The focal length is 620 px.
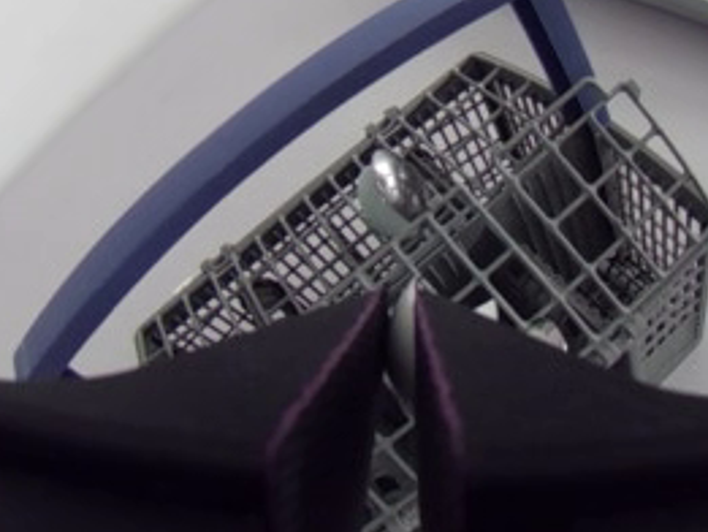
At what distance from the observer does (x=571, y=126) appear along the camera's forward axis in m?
0.216

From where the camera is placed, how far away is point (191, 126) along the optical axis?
1.860 ft

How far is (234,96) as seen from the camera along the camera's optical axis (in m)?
0.559

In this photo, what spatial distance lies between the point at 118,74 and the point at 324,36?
31.5cm

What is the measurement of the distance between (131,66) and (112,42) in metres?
0.040

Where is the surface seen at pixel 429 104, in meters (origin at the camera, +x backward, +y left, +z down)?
(-0.271, -0.034, -0.073)

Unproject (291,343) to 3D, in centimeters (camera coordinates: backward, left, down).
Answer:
(-7.8, 0.8, 1.0)

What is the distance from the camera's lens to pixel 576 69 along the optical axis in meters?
0.196

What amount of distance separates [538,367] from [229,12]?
67.8 cm

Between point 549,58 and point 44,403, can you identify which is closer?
point 44,403

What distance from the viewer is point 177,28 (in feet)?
2.272

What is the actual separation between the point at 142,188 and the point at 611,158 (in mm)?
450

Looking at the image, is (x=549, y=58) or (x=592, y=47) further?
(x=592, y=47)

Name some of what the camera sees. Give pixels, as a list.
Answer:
- utensil (400, 337)
- basket (576, 245)

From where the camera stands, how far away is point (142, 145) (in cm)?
59.3

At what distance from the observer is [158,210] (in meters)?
0.158

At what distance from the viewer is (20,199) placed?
0.664 metres

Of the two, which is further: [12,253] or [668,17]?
[12,253]
